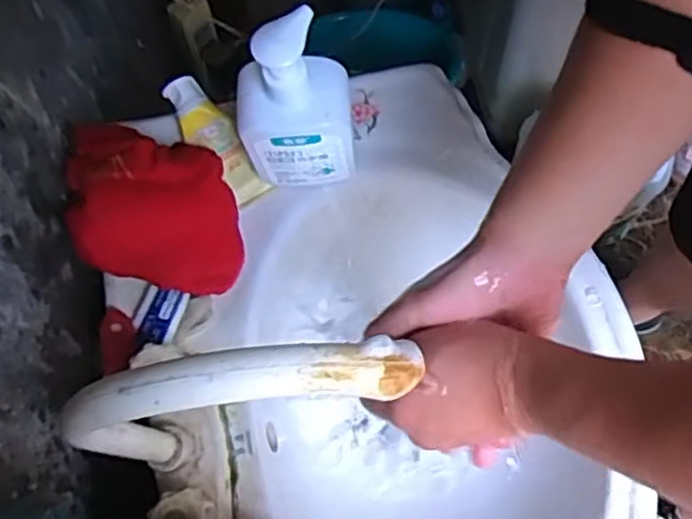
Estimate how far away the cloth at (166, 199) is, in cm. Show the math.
Endpoints: (65, 213), (239, 213)
Physical size ≈ 13.9 cm
Apparent size = 239 - 65 = 174 px
Focal length ≈ 700 px
Distance = focal length × physical size / apparent size = 700 × 13.9 / 174 = 55.9 cm
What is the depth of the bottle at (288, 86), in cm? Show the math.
Endpoints: (298, 7), (312, 186)
Physical size ≈ 13.5 cm
Apparent size = √((312 - 298)² + (186 - 7)²) = 180 px
Distance = focal length × physical size / apparent size = 700 × 13.5 / 180 = 52.5 cm
